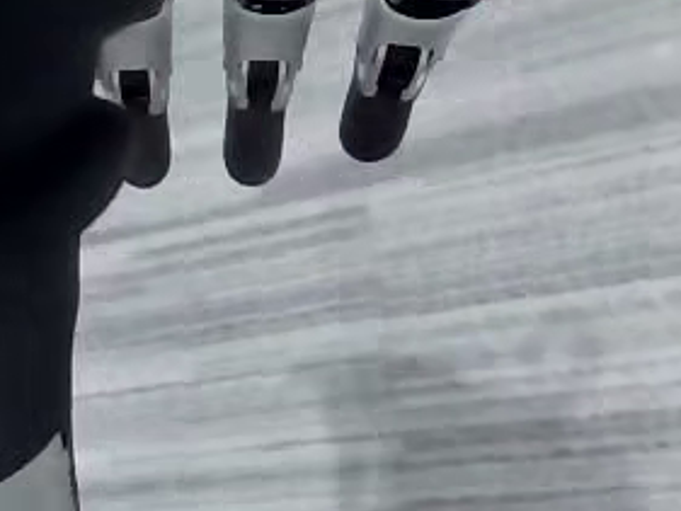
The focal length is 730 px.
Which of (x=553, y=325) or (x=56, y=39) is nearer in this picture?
(x=56, y=39)

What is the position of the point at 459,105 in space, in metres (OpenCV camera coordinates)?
(0.090, -0.119, 0.639)

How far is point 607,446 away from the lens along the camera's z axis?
0.53m

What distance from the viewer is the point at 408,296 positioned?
1.932ft

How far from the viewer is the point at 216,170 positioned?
65.8 cm

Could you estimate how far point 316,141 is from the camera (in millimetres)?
648

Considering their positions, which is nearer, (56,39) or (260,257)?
(56,39)

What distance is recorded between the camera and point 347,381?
1.873 feet

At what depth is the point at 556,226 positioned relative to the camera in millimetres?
592

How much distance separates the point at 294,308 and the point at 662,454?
10.47 inches

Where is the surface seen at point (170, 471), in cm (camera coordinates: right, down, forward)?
(-13.4, 17.4, 56.6)

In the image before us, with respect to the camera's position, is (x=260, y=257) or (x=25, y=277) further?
(x=260, y=257)

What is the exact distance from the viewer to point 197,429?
1.884 ft

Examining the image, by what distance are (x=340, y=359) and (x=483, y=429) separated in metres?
0.11

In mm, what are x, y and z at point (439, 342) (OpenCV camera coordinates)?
(71, 66, 573)

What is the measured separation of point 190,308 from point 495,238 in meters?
0.24

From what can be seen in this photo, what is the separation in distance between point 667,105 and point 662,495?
28.0 cm

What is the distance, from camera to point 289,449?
0.56 metres

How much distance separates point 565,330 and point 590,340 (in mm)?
16

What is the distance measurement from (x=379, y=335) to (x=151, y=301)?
19.7 centimetres

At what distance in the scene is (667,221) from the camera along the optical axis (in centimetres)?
58.3
